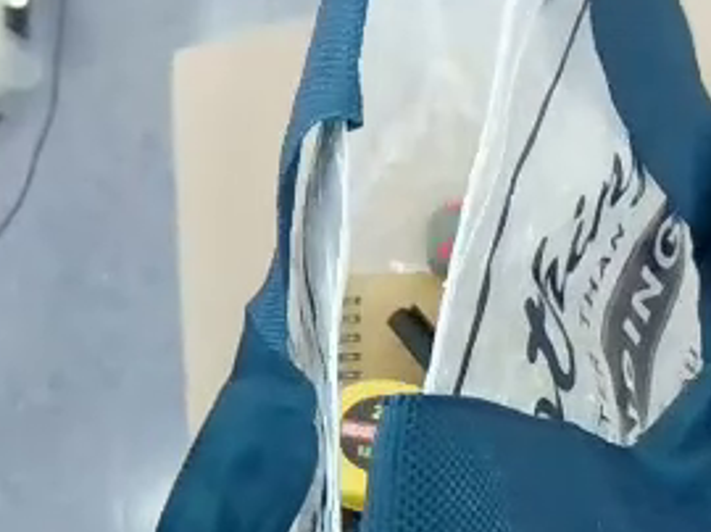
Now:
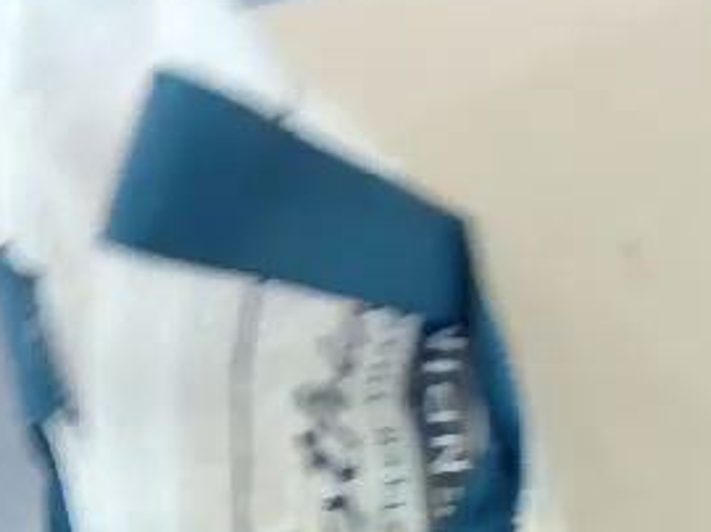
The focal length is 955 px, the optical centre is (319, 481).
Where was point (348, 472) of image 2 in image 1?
moved
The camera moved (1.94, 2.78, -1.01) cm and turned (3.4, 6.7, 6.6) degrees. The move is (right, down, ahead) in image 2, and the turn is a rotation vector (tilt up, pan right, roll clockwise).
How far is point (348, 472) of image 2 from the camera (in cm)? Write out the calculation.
In image 1: it moved, so can't triangulate
Depth by eye ≈ 27.5 cm
